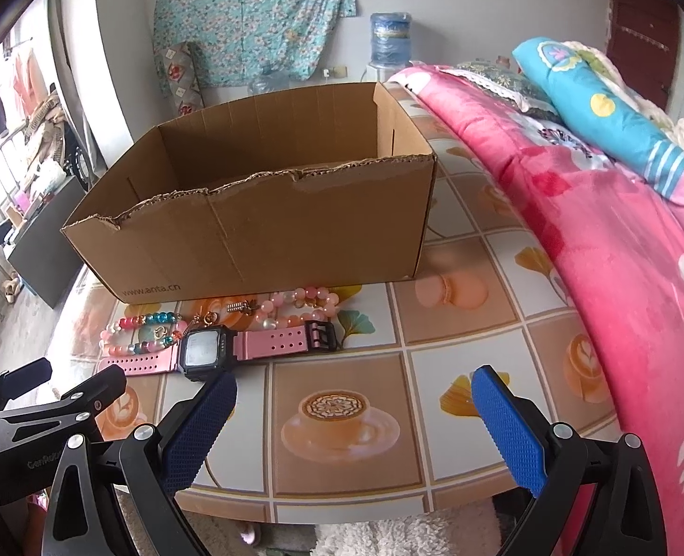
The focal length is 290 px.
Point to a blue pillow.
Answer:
(596,110)

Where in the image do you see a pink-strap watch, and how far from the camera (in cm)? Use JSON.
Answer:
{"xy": [207, 349], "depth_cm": 19.2}

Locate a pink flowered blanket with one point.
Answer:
[629,265]

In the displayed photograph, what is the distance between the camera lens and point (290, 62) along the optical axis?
58.89 inches

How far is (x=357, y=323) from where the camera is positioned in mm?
210

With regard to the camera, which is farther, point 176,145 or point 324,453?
point 176,145

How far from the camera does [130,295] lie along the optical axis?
0.229 m

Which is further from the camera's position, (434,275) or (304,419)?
(434,275)

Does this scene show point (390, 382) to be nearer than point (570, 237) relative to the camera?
Yes

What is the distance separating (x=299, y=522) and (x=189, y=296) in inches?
7.88

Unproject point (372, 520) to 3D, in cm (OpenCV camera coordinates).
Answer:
(1.5, 13.5, 11.9)

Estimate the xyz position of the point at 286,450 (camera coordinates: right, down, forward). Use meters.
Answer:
(-0.035, 0.105, 0.153)

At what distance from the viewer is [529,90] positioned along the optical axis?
1.349ft

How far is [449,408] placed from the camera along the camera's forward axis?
0.528 ft

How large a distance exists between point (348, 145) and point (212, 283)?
9.52 inches

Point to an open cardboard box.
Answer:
[254,237]

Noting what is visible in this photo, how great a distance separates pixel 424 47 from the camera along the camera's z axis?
4.782ft

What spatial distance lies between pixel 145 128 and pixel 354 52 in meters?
1.396

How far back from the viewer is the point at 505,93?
1.427 ft

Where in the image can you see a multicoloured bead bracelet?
(141, 333)

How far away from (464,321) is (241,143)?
0.333 metres

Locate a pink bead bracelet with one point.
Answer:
(296,307)

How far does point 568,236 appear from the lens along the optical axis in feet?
0.746
